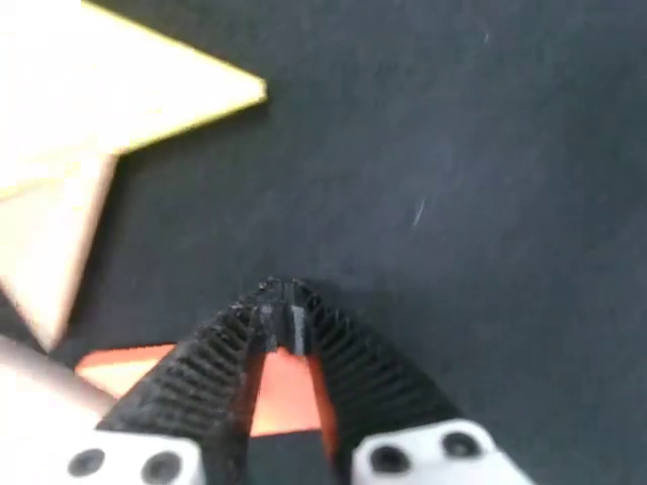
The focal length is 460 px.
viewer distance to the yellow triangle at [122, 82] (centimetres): 10.1
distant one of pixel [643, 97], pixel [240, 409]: pixel [643, 97]
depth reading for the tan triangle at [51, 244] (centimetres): 10.9
